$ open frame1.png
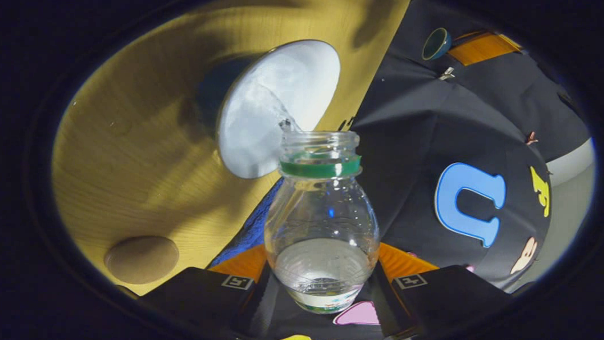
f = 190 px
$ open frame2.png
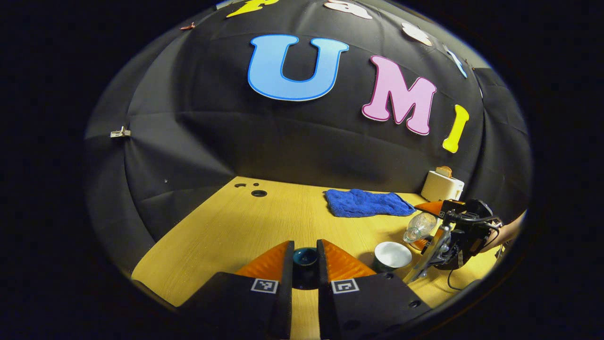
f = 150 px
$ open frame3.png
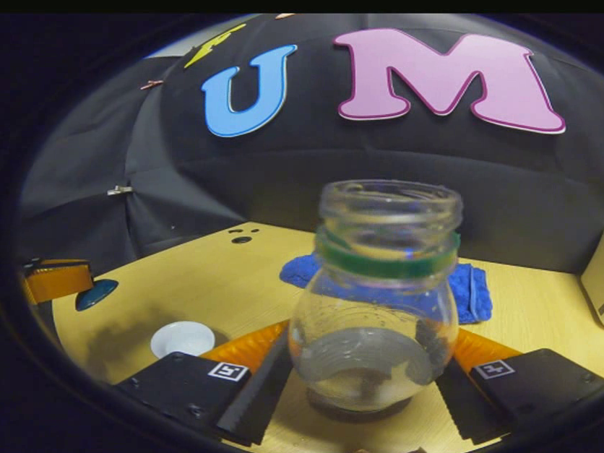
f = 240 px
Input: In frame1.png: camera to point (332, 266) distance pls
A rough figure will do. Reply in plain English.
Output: Looks like 8 centimeters.
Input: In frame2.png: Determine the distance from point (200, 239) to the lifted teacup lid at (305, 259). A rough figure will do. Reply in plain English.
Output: They're about 25 centimeters apart.
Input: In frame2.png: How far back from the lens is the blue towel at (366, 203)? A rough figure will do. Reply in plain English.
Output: I'd estimate 48 centimeters.
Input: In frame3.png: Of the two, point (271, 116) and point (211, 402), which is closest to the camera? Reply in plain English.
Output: Point (211, 402) is closest.
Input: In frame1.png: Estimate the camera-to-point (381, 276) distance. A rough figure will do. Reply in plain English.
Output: About 8 centimeters.
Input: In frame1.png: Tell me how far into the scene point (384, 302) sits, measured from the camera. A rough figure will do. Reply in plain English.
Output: Estimated at 6 centimeters.
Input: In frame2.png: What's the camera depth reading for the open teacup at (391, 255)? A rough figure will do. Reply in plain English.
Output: I'd say 20 centimeters.
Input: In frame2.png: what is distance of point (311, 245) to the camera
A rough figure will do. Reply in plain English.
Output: Approximately 28 centimeters.
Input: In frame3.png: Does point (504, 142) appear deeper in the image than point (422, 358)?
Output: Yes.
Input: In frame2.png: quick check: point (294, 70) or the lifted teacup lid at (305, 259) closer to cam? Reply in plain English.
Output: That would be the lifted teacup lid at (305, 259).
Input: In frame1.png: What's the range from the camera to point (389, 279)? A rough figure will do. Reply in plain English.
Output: Roughly 7 centimeters from the viewpoint.
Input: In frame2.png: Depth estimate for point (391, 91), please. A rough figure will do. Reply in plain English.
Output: About 40 centimeters.
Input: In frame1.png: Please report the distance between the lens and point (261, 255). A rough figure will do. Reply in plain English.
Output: It's 11 centimeters away.
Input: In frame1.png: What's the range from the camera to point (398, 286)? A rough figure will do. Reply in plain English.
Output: 6 centimeters from the camera.
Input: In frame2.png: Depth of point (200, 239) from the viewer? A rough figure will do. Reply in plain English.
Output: It's 23 centimeters away.
